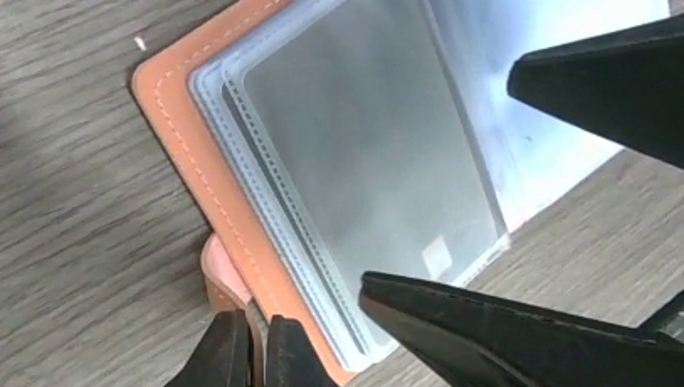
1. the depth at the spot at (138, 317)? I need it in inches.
Around 6.4 in.
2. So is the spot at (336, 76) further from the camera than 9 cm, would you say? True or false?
true
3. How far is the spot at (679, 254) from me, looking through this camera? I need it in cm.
30.4 cm from the camera.
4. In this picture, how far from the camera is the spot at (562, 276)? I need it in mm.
The depth is 258 mm.
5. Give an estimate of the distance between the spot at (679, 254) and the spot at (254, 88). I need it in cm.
Just about 21.3 cm.
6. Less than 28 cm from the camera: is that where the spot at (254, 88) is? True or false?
true
